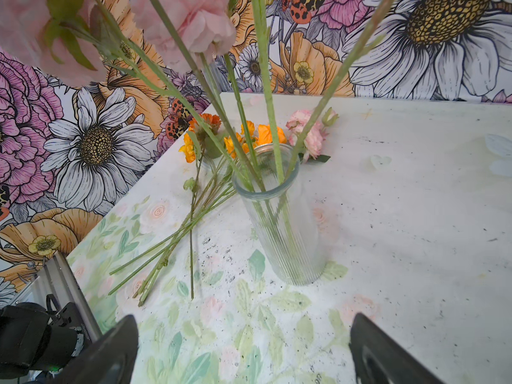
Suppose the frame were flipped horizontally; would the pink flower near (199, 18) then be rightward of the vase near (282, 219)?
[A] yes [B] no
A
In the camera image, if the gripper moves a little to the left, is it moving away from or toward the vase?
[A] away from [B] toward
A
